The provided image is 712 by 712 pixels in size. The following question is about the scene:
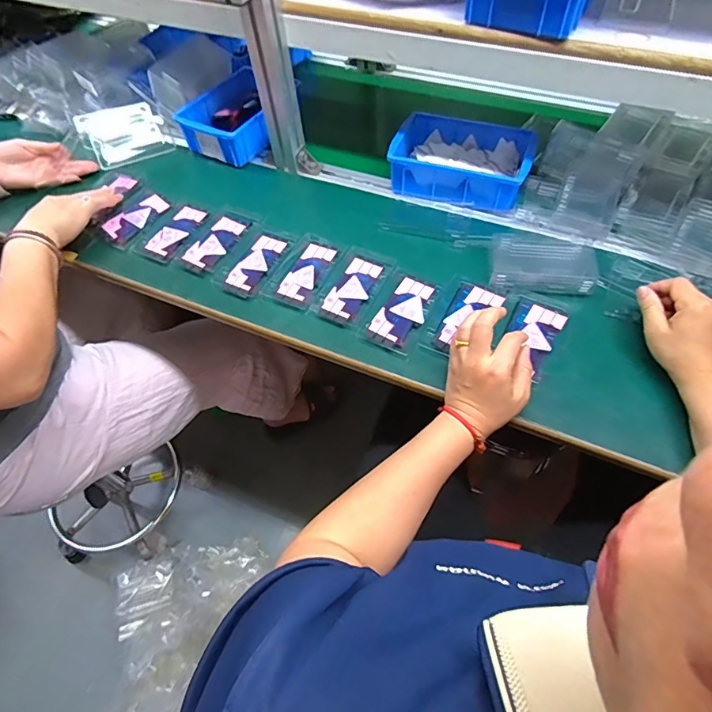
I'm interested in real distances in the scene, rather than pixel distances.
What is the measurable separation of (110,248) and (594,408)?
0.694 meters

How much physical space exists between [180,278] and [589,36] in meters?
0.577

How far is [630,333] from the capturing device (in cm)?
56.8

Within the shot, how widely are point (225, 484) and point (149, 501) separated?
8.24 inches

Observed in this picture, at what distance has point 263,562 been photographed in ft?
3.414

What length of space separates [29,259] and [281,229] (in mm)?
332

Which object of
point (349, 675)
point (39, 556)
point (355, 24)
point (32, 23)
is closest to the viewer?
point (349, 675)

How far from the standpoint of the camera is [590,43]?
507 mm

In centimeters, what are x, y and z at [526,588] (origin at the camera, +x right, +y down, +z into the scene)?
(9.7, 13.2, 26.3)

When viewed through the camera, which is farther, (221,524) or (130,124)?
(221,524)

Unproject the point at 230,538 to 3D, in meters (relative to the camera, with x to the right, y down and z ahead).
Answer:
(-0.328, 0.477, 1.211)

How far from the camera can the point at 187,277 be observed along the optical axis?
0.651 metres

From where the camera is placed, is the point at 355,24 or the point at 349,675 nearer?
the point at 349,675

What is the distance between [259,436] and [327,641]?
1.113 meters

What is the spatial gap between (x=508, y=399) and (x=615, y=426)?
133mm

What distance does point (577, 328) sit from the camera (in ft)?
1.875

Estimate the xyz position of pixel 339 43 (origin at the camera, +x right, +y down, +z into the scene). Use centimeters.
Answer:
(-2.2, -41.8, 61.9)

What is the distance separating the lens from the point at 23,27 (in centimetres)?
101.6

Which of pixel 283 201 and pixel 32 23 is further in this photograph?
pixel 32 23

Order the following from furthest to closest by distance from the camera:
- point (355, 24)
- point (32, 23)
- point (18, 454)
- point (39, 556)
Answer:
point (39, 556), point (32, 23), point (18, 454), point (355, 24)

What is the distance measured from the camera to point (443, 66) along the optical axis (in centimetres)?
59.9

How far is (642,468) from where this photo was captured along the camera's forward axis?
48.8cm

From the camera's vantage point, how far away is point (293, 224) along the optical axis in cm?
70.7
